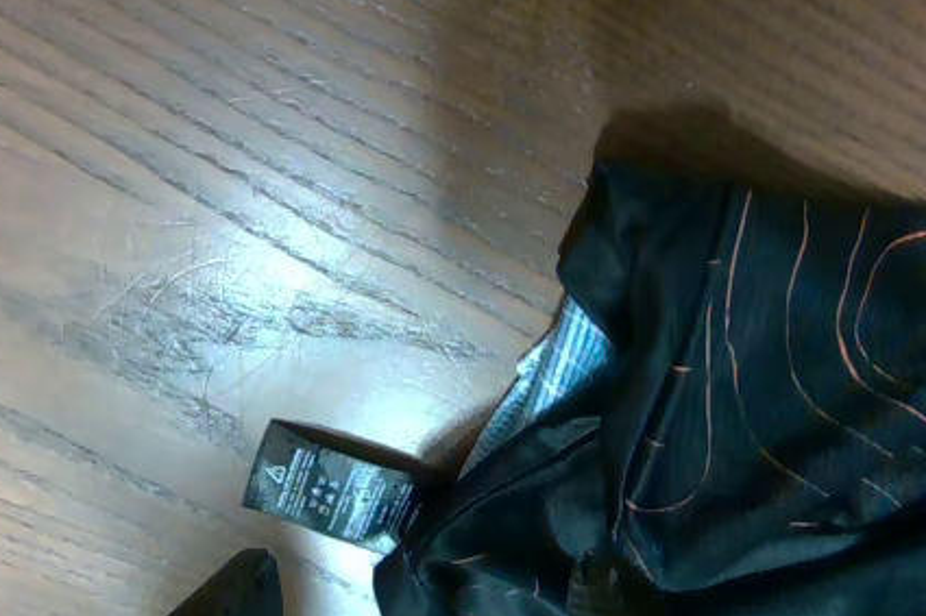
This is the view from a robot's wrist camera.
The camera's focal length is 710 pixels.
fingertips to the black cloth at [813, 421] along approach axis (centimetres): 6.9
the black cloth at [813, 421] horizontal side vs hand: right
